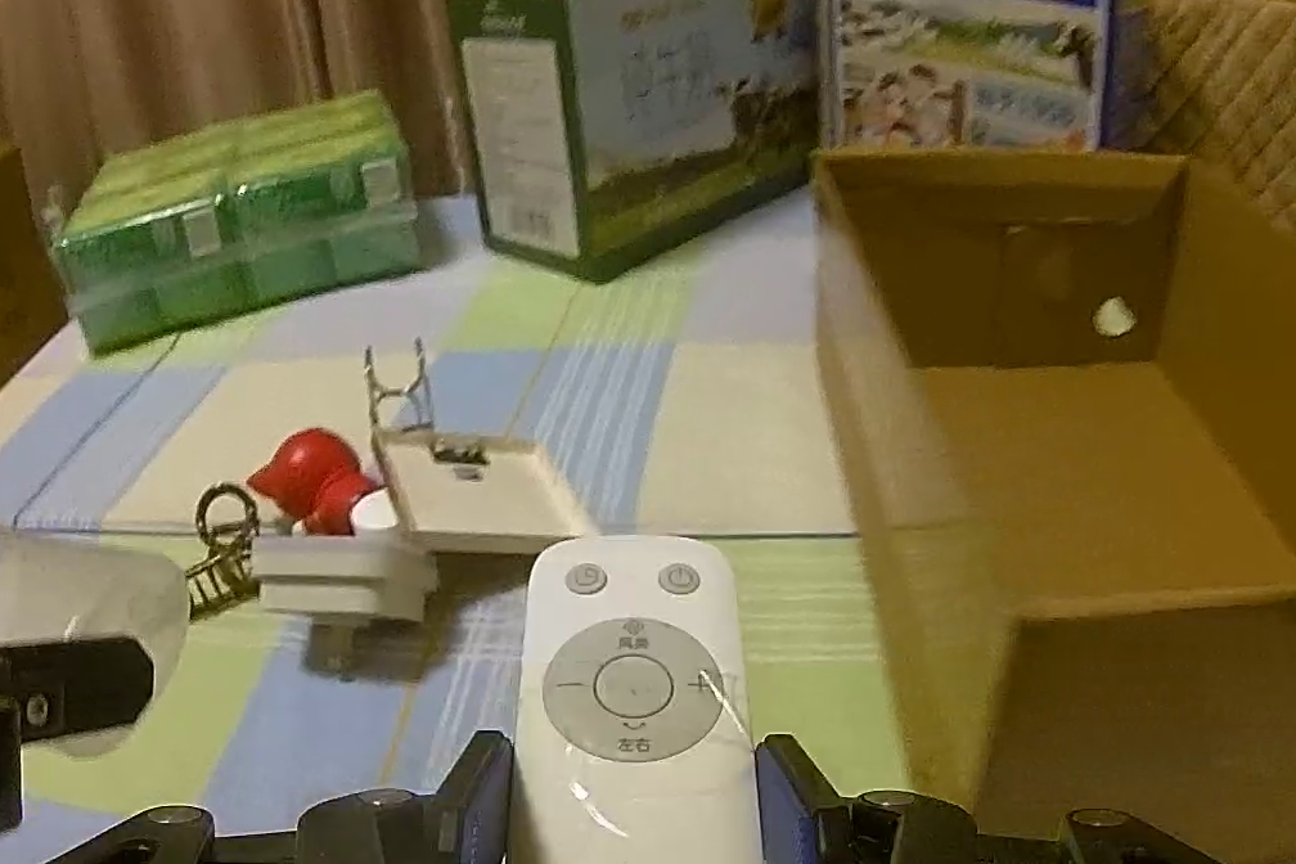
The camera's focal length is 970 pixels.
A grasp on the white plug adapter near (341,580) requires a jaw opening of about three centimetres.
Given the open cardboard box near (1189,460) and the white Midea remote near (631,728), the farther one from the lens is the open cardboard box.
